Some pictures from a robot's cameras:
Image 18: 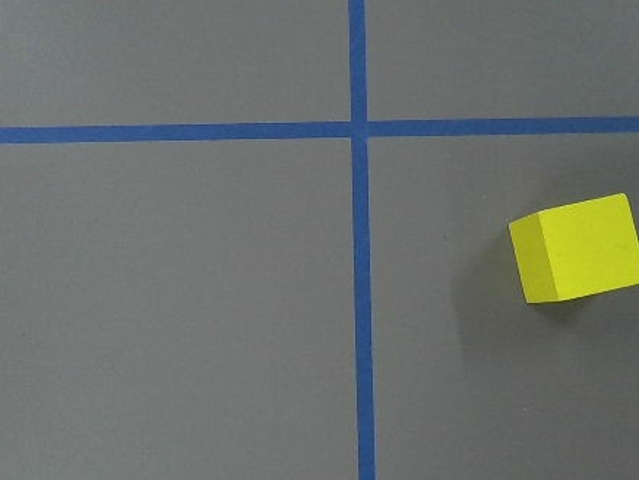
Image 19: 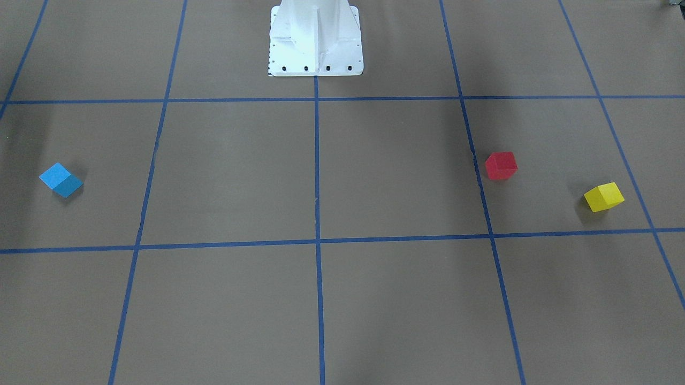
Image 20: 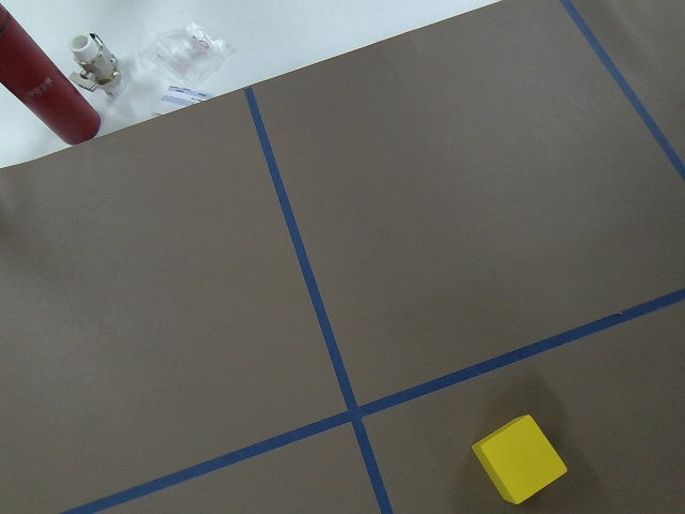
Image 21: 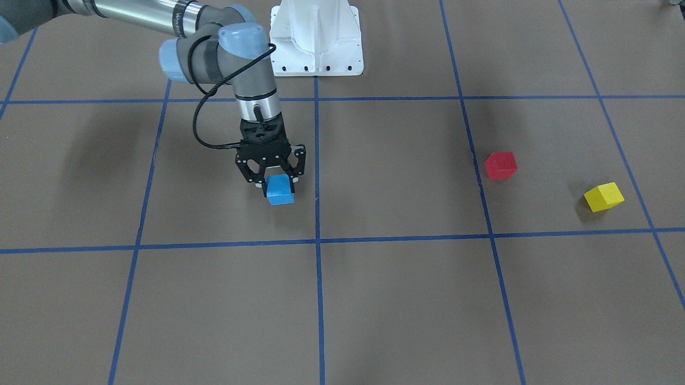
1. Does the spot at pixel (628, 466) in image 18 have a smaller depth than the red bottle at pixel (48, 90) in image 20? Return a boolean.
true
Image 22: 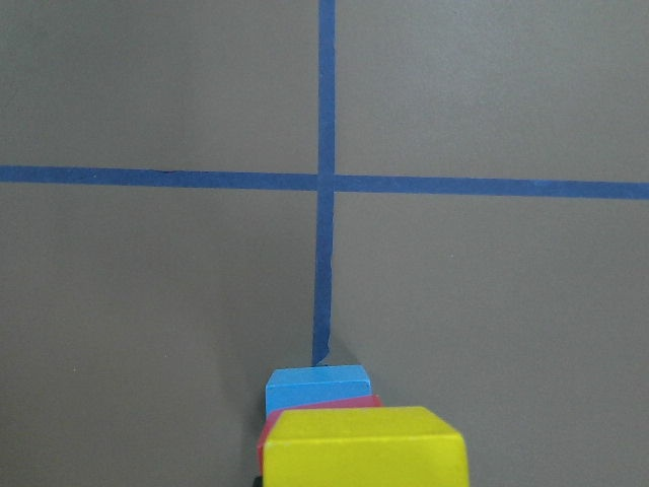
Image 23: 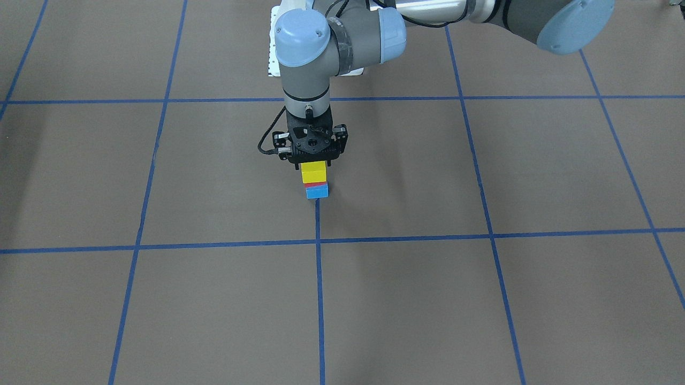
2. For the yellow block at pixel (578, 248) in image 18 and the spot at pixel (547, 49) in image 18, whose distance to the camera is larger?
the spot at pixel (547, 49) in image 18
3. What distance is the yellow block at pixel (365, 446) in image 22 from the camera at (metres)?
approx. 0.138 m
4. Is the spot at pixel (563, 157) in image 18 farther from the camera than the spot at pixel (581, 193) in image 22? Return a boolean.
true
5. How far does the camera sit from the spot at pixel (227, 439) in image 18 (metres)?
approx. 0.405 m
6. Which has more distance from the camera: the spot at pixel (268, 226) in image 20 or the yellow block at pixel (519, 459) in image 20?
the spot at pixel (268, 226) in image 20
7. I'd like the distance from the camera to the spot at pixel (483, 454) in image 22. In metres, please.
approx. 0.267 m
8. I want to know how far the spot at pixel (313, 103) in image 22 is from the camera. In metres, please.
approx. 0.282 m
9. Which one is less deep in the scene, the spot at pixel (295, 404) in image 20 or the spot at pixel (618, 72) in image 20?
the spot at pixel (295, 404) in image 20
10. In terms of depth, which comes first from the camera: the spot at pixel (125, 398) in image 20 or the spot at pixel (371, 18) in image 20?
the spot at pixel (125, 398) in image 20
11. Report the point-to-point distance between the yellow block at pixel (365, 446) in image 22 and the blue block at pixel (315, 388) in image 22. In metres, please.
approx. 0.084 m
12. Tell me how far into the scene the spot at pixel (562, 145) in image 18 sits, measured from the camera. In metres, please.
approx. 0.429 m
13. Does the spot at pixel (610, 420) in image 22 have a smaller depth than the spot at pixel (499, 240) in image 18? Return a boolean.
true
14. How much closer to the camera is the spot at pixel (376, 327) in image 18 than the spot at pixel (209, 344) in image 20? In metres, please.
0.086 m
